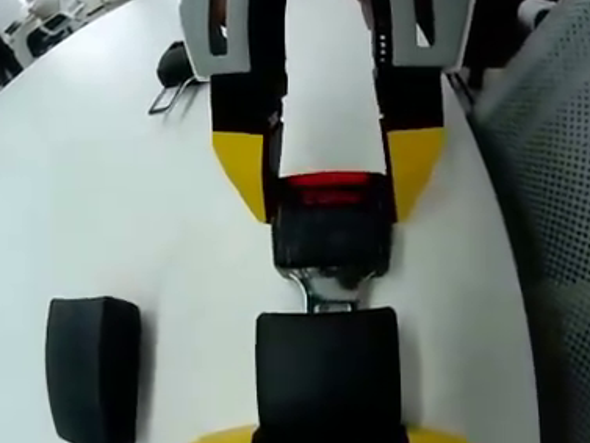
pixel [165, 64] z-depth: 22.7 centimeters
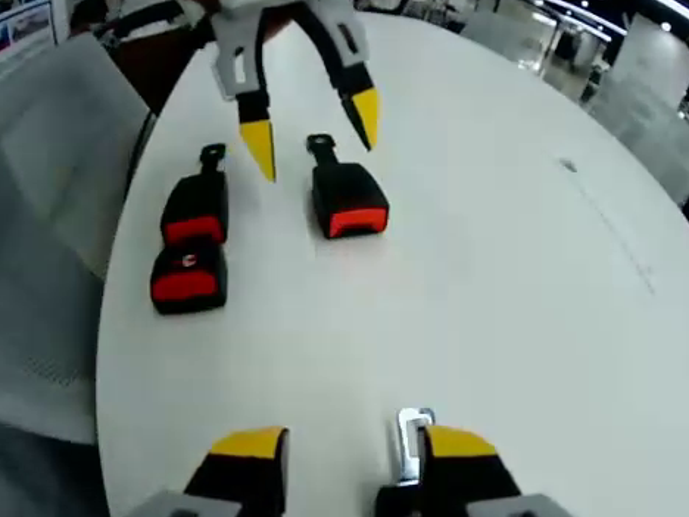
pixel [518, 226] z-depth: 27.9 centimeters
